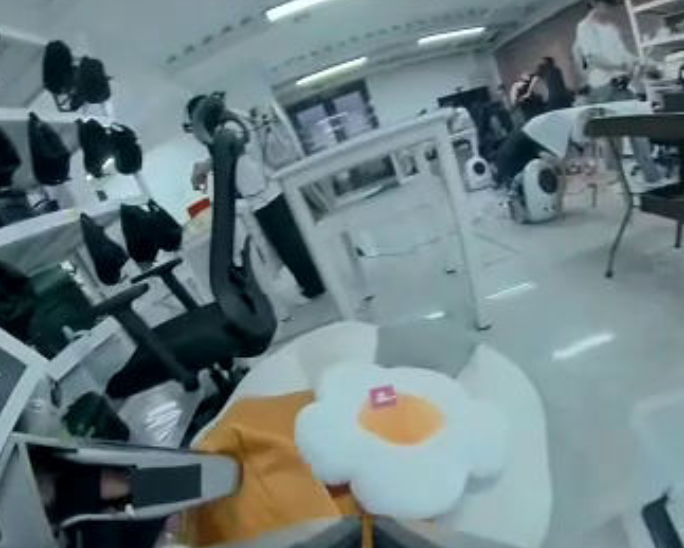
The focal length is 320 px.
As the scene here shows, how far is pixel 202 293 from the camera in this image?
1626mm

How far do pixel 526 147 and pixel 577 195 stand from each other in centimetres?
63.6

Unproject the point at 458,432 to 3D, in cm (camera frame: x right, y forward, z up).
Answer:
(17.2, 40.9, -22.8)

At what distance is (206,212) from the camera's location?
2.249 m

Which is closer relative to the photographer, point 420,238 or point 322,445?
point 322,445

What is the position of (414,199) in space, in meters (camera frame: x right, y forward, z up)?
(0.238, 1.087, 0.254)

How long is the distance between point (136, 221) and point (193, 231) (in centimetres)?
83.8

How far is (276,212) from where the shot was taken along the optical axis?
2226 mm

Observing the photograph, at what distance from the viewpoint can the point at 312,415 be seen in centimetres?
47.8

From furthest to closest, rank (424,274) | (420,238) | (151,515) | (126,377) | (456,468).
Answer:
(420,238), (424,274), (126,377), (456,468), (151,515)

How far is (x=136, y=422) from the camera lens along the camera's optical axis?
124.3cm

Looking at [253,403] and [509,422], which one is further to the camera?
[253,403]

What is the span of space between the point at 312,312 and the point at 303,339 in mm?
1218

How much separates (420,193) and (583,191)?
2414mm

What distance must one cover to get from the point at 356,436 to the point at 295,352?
537mm

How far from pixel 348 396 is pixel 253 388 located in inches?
18.75

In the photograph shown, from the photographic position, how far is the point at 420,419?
0.434 meters

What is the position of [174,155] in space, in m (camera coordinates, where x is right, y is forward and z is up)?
(-2.337, 4.399, 1.750)

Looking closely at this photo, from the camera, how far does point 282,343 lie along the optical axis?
6.114ft

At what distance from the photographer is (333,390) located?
20.56 inches

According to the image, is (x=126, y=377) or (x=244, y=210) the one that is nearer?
(x=126, y=377)

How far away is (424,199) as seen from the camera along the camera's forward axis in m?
1.085

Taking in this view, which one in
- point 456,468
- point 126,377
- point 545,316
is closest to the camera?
point 456,468
